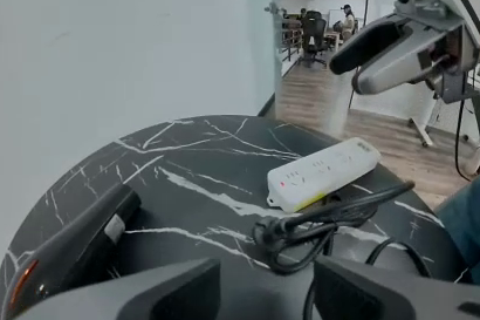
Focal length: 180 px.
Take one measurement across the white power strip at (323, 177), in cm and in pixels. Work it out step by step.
True size ≈ 5.6 cm
Edge pixels: (312, 155), (331, 192)
Size in the image = √((331 − 312)² + (192 − 155)²) = 42 px
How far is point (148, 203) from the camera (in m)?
0.230
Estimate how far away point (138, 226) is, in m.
0.202
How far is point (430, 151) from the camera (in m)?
1.472
